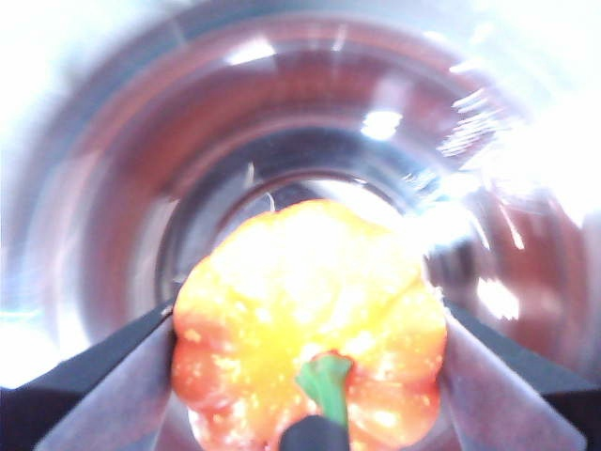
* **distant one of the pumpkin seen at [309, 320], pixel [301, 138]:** pixel [301, 138]
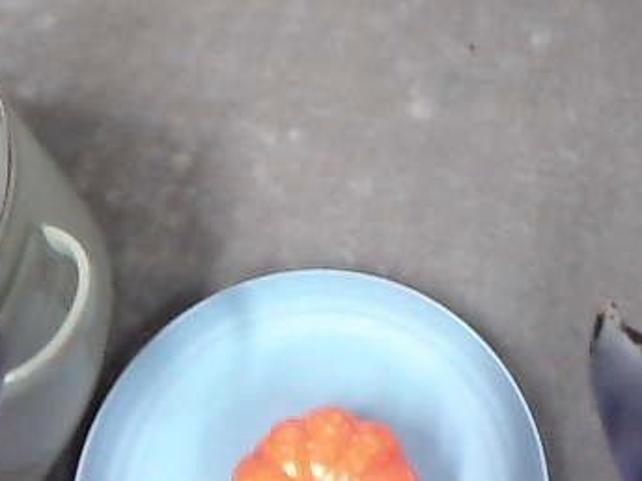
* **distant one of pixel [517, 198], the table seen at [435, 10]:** the table seen at [435, 10]
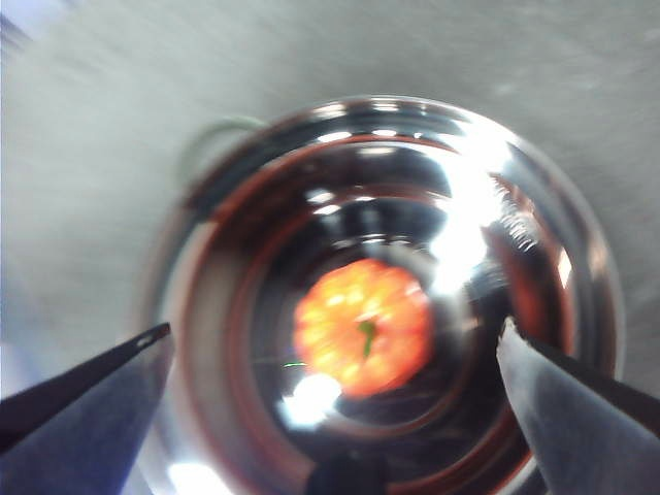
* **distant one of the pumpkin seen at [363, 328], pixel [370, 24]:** pixel [370, 24]
